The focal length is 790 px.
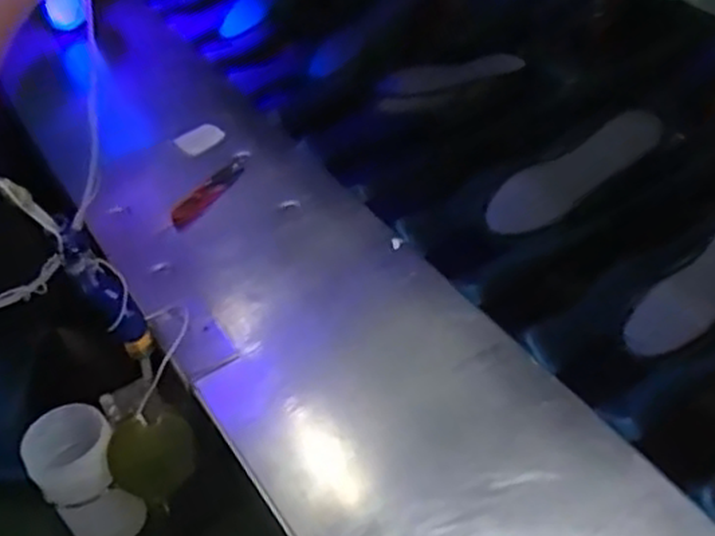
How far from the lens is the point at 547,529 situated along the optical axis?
0.524 metres

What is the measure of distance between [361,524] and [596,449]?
17.6 cm

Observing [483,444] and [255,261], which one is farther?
[255,261]

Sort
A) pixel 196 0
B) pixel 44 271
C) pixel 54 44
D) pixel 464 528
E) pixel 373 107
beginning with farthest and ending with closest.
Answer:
pixel 196 0 > pixel 54 44 > pixel 373 107 > pixel 44 271 > pixel 464 528

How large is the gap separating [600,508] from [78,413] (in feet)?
1.426

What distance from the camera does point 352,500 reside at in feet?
1.823

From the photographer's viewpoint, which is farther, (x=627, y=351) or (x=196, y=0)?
(x=196, y=0)

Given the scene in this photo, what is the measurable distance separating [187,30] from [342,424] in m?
0.735

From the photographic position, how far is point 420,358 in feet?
2.082

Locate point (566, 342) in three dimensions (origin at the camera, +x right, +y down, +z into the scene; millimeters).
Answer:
(181, 64, 681)

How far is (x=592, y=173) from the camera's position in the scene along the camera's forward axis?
0.790m

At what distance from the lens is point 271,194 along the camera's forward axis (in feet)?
2.577

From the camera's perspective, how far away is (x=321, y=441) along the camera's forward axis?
58.8cm

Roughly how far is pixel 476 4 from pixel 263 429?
73.1 cm

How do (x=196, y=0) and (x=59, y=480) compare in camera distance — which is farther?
(x=196, y=0)

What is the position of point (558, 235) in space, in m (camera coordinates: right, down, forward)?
(0.200, -0.033, 0.783)

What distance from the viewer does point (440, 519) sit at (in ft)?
1.760

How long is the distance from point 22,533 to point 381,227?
3.067ft

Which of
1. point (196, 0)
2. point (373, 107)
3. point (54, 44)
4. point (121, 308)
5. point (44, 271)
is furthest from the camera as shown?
point (196, 0)

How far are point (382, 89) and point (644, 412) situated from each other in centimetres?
44.2

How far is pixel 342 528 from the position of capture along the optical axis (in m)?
0.539

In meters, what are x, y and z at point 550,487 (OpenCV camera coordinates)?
(0.133, 0.151, 0.545)

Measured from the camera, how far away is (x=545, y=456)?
22.09 inches
